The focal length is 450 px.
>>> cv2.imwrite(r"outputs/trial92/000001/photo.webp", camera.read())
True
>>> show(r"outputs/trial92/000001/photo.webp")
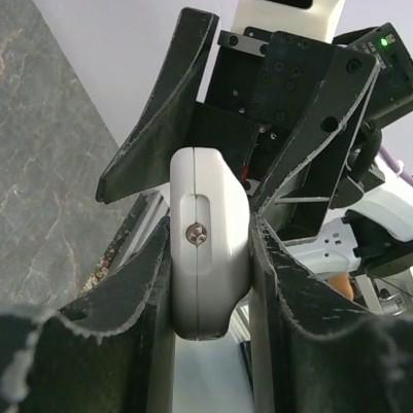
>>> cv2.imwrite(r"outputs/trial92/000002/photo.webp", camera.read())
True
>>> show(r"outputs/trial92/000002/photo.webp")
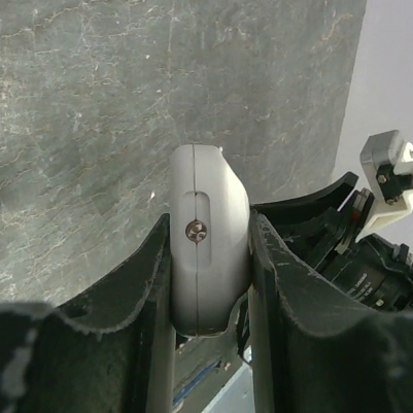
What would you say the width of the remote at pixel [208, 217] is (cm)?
About 2.1 cm.
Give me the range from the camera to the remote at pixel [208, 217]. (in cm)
About 11.4 cm.
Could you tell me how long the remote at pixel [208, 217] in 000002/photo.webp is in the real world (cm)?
About 4.9 cm.
